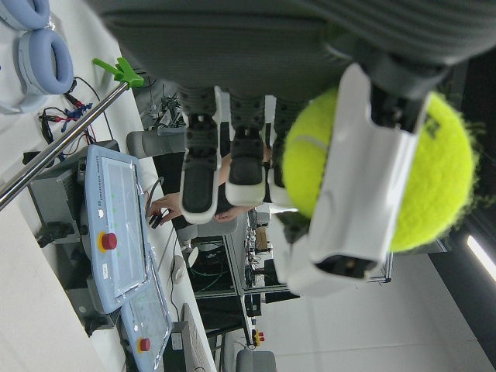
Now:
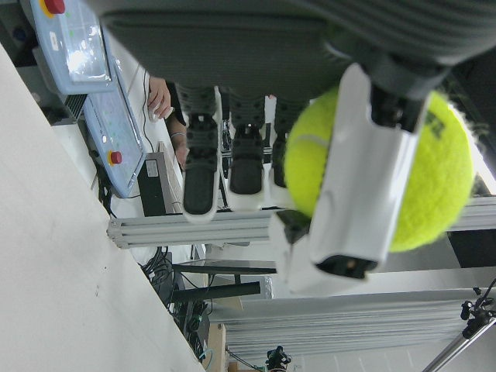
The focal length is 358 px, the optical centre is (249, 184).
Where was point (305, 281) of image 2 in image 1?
on the gripper
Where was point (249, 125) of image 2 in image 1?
moved
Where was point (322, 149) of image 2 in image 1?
moved
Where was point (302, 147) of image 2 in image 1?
moved
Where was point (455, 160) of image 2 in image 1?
moved
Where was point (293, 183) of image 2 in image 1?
moved
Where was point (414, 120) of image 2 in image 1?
on the gripper
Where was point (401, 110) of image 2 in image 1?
on the gripper
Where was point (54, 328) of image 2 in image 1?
out of view
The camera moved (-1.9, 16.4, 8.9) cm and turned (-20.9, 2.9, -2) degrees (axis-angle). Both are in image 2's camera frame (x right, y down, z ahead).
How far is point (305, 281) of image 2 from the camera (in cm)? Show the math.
Same point in image 1: it moves with the camera, so can't triangulate
Estimated depth ≈ 9.9 cm
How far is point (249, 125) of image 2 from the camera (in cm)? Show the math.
Same point in image 1: it moved, so can't triangulate
Estimated depth ≈ 19.2 cm
